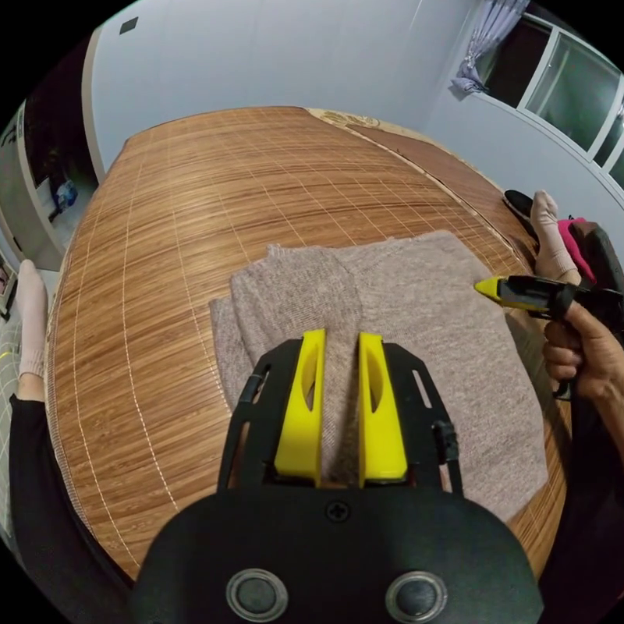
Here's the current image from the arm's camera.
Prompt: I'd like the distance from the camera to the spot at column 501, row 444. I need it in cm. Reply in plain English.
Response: The distance from the camera to the spot at column 501, row 444 comes out to 13.1 cm.

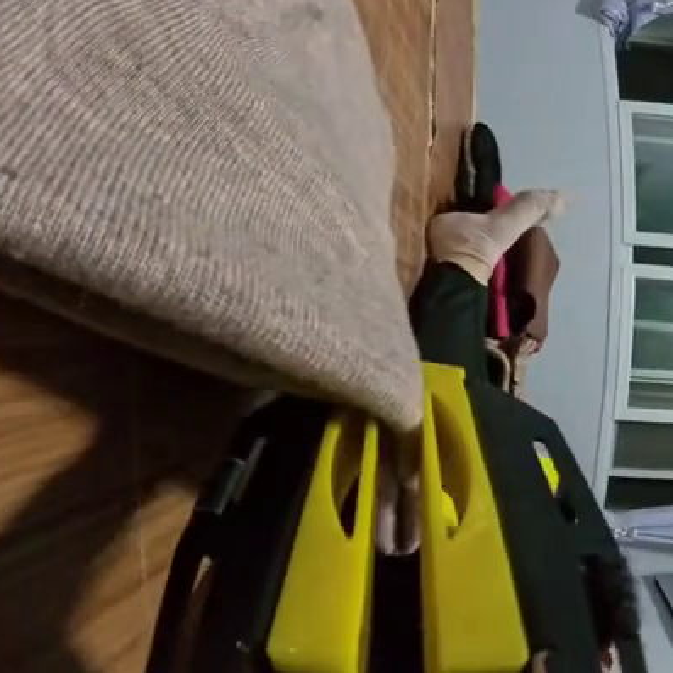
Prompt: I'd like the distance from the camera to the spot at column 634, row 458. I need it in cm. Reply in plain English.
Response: The distance from the camera to the spot at column 634, row 458 comes out to 220.1 cm.

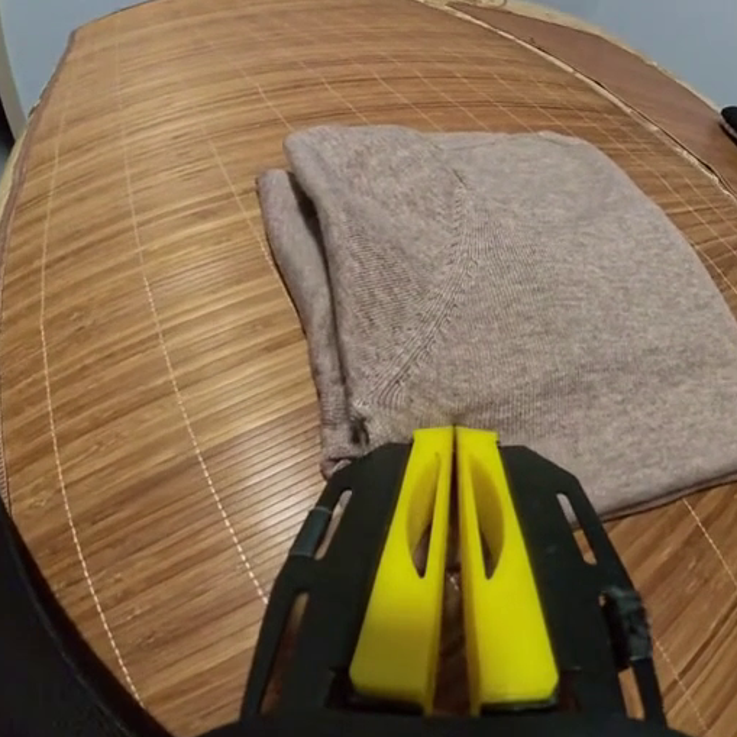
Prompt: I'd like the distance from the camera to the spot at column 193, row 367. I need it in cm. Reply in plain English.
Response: The distance from the camera to the spot at column 193, row 367 comes out to 21.3 cm.

